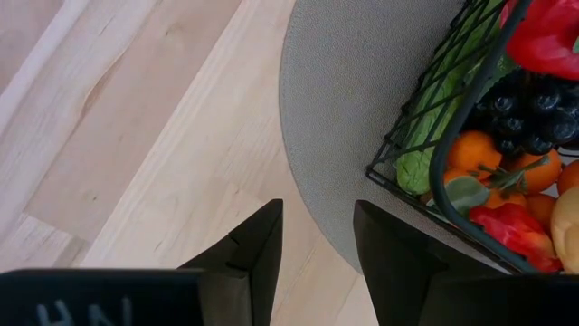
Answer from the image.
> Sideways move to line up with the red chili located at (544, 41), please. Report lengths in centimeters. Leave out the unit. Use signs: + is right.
11.7
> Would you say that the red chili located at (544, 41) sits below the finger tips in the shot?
no
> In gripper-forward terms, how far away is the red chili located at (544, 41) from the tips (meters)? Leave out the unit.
0.063
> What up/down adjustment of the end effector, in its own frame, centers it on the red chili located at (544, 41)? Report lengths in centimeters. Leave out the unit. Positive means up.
6.5
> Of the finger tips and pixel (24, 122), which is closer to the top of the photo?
pixel (24, 122)
